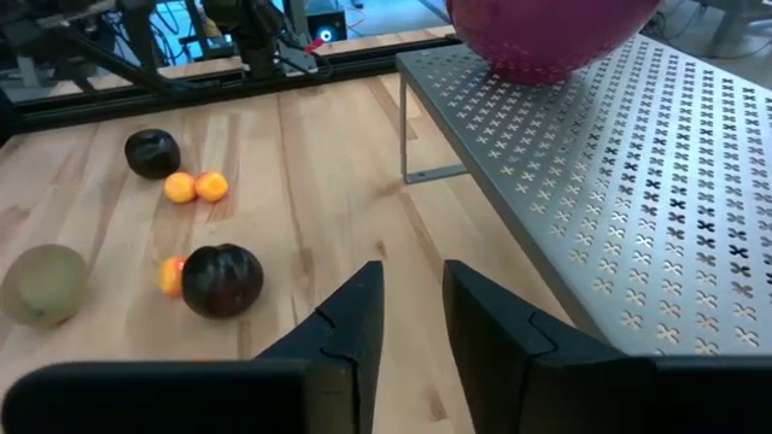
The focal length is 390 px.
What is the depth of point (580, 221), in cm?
18.2
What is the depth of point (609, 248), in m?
0.168
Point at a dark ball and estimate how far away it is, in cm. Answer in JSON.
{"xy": [151, 148], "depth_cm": 44.0}
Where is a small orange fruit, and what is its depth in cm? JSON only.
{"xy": [181, 182], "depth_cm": 41.5}
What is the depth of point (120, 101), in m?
0.587
